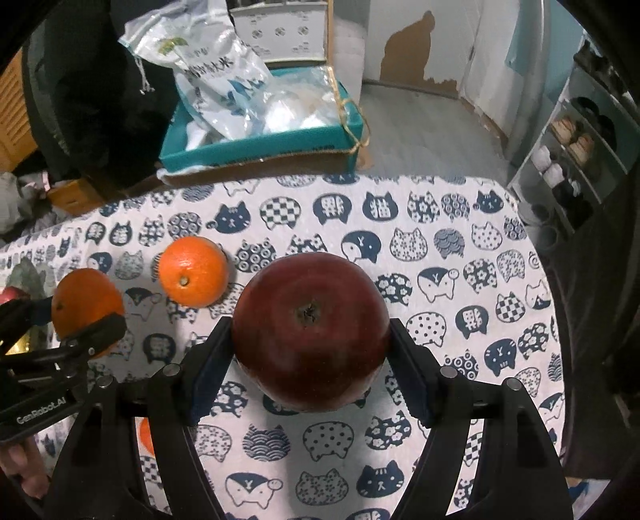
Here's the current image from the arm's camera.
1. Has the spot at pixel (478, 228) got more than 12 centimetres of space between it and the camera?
yep
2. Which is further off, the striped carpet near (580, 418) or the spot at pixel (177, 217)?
can't see any striped carpet
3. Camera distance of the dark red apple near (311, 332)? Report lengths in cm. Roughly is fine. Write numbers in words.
eight centimetres
